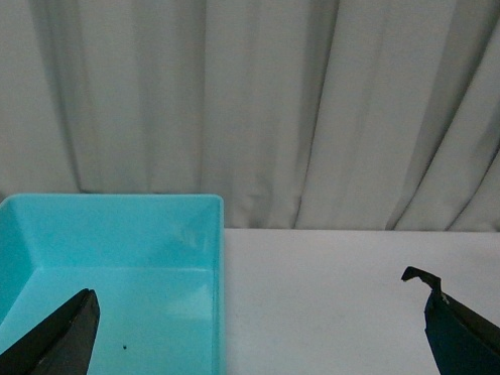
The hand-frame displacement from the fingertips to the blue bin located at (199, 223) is 2.9 centimetres to the left, 17.9 centimetres down and 31.7 centimetres forward.
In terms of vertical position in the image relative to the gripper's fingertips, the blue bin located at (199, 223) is further up.
